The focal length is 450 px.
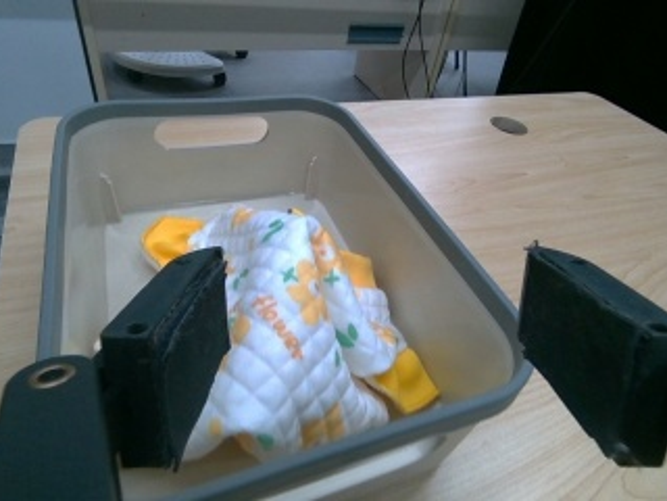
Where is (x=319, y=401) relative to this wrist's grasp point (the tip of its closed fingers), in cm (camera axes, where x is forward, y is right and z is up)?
(7.0, -1.4, -5.4)

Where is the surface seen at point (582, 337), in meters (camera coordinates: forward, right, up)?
(0.081, 0.044, -0.015)

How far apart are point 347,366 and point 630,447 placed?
0.519 ft

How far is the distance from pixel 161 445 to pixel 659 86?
1.488 m

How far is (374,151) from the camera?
0.308 meters

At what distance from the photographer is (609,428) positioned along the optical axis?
0.243 ft

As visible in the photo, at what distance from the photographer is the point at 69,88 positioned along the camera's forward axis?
1334 mm

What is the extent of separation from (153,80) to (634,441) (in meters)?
2.150

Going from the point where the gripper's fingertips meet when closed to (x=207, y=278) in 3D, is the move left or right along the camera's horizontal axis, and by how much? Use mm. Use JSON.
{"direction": "left", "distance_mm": 33}

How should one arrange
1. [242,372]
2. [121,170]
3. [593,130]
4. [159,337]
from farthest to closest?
[593,130] > [121,170] > [242,372] > [159,337]

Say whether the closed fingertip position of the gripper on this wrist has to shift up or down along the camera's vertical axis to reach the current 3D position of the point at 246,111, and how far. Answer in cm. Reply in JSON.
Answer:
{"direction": "up", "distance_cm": 11.1}

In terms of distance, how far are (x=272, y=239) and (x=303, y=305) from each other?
42 mm

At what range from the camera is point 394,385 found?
23.3 centimetres

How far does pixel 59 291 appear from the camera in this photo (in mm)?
185

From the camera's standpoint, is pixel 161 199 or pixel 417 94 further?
pixel 417 94

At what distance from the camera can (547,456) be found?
0.256 m

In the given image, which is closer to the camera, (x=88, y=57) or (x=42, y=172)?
(x=42, y=172)

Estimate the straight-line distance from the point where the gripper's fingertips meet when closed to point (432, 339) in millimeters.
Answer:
162

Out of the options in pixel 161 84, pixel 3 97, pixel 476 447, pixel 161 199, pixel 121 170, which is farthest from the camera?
pixel 161 84

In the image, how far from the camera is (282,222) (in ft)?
0.728

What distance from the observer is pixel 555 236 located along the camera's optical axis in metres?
0.416

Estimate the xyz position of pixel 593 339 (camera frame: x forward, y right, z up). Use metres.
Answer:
(0.078, 0.045, -0.015)

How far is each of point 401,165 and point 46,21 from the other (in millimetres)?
1242

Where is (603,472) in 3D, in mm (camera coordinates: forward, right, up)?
(253, 151, -124)

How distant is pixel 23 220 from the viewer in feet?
1.094

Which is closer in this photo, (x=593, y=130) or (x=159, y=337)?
(x=159, y=337)

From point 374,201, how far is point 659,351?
9.82 inches
